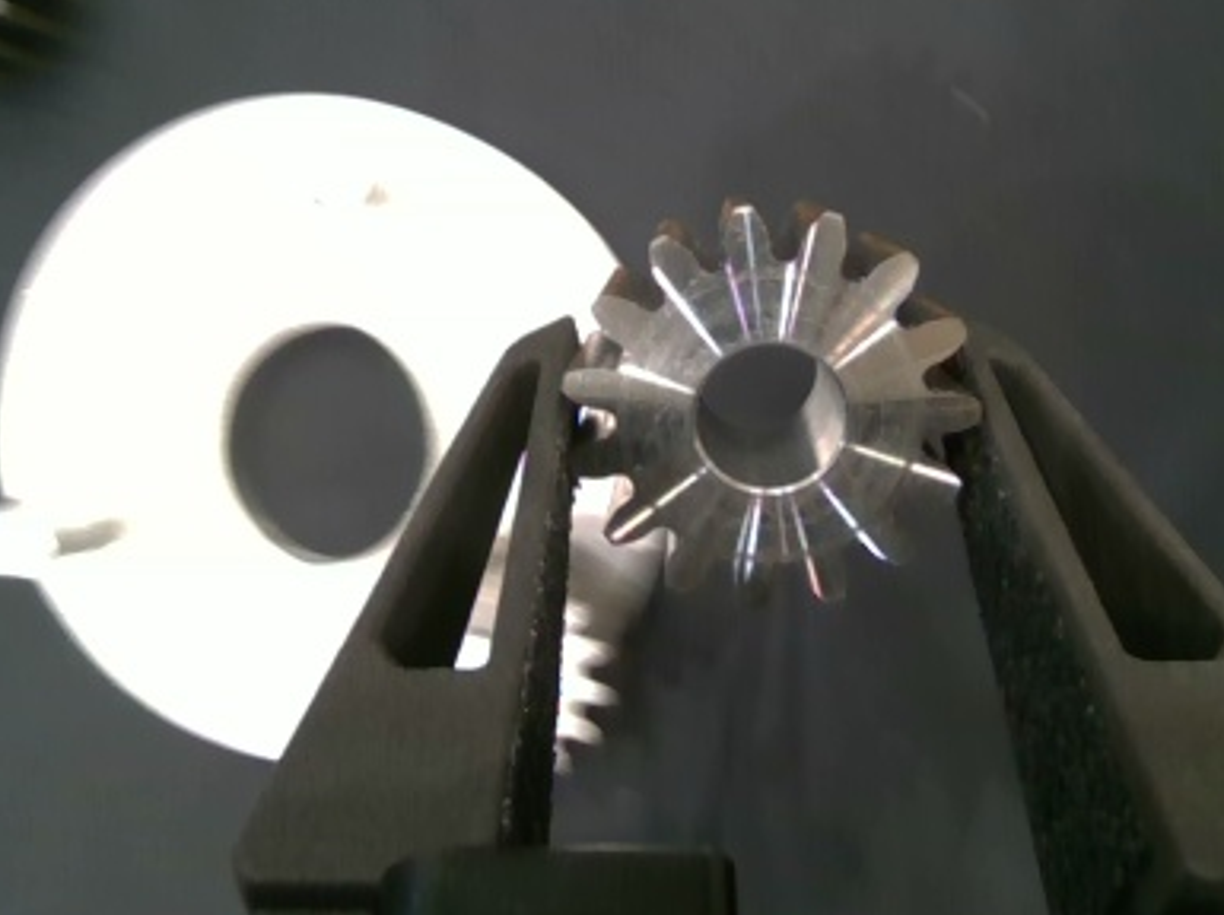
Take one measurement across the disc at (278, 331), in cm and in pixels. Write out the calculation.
Real size ≈ 13.2 cm
Edges: (66, 626), (433, 119)
Size in the image = √((433 - 66)² + (626 - 119)²) = 626 px
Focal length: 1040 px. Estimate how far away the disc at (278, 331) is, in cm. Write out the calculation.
Distance = focal length · real size / size in the image = 1040 · 13.2 / 626 = 21.9 cm
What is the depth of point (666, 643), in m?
0.214
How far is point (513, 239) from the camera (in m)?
0.202
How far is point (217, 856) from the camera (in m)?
0.229
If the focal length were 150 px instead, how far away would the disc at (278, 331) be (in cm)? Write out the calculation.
Distance = focal length · real size / size in the image = 150 · 13.2 / 626 = 3.2 cm
